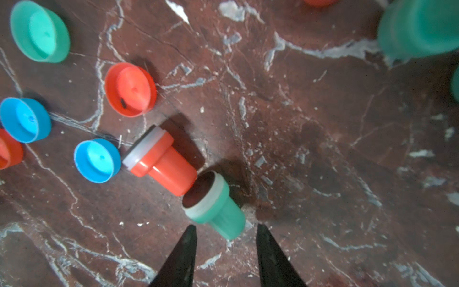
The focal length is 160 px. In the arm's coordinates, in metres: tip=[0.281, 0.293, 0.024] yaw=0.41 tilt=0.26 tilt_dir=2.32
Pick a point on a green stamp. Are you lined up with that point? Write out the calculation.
Green stamp: pixel (215, 206)
Spot straight below the gripper: (226, 233)
Offset right in the image ~ -0.004 m
Offset up in the image ~ 0.023 m
Image right, in the arm's axes = (cos(yaw), sin(yaw)) = (cos(0.41), sin(0.41)) = (0.917, 0.399)
Image up, in the arm's axes = (-sin(yaw), cos(yaw)) = (-0.399, 0.917)
Move = offset right * image right + offset up * image up = -0.004 * (0.917, 0.399) + 0.023 * (-0.399, 0.917) = (-0.013, 0.019) m
Target = tip + move = (0.281, 0.293) + (-0.013, 0.019) = (0.268, 0.312) m
Length of the move = sqrt((-0.013)**2 + 0.019**2) = 0.023 m
Lined up (within 0.02 m)? 0.023 >= 0.02, so no
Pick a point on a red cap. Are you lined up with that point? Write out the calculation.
Red cap: pixel (130, 89)
Spot straight below the gripper: (226, 233)
Offset right in the image ~ -0.056 m
Offset up in the image ~ 0.077 m
Image right, in the arm's axes = (cos(yaw), sin(yaw)) = (cos(0.41), sin(0.41)) = (0.917, 0.399)
Image up, in the arm's axes = (-sin(yaw), cos(yaw)) = (-0.399, 0.917)
Move = offset right * image right + offset up * image up = -0.056 * (0.917, 0.399) + 0.077 * (-0.399, 0.917) = (-0.082, 0.048) m
Target = tip + move = (0.281, 0.293) + (-0.082, 0.048) = (0.199, 0.341) m
Length of the move = sqrt((-0.082)**2 + 0.048**2) = 0.095 m
Lined up (within 0.02 m)? 0.095 >= 0.02, so no
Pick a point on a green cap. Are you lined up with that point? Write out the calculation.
Green cap: pixel (40, 32)
Spot straight below the gripper: (226, 233)
Offset right in the image ~ -0.106 m
Offset up in the image ~ 0.106 m
Image right, in the arm's axes = (cos(yaw), sin(yaw)) = (cos(0.41), sin(0.41)) = (0.917, 0.399)
Image up, in the arm's axes = (-sin(yaw), cos(yaw)) = (-0.399, 0.917)
Move = offset right * image right + offset up * image up = -0.106 * (0.917, 0.399) + 0.106 * (-0.399, 0.917) = (-0.139, 0.055) m
Target = tip + move = (0.281, 0.293) + (-0.139, 0.055) = (0.142, 0.348) m
Length of the move = sqrt((-0.139)**2 + 0.055**2) = 0.149 m
Lined up (within 0.02 m)? 0.149 >= 0.02, so no
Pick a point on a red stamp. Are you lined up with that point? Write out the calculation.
Red stamp: pixel (161, 161)
Spot straight below the gripper: (226, 233)
Offset right in the image ~ -0.031 m
Offset up in the image ~ 0.043 m
Image right, in the arm's axes = (cos(yaw), sin(yaw)) = (cos(0.41), sin(0.41)) = (0.917, 0.399)
Image up, in the arm's axes = (-sin(yaw), cos(yaw)) = (-0.399, 0.917)
Move = offset right * image right + offset up * image up = -0.031 * (0.917, 0.399) + 0.043 * (-0.399, 0.917) = (-0.046, 0.027) m
Target = tip + move = (0.281, 0.293) + (-0.046, 0.027) = (0.235, 0.320) m
Length of the move = sqrt((-0.046)**2 + 0.027**2) = 0.053 m
Lined up (within 0.02 m)? 0.053 >= 0.02, so no
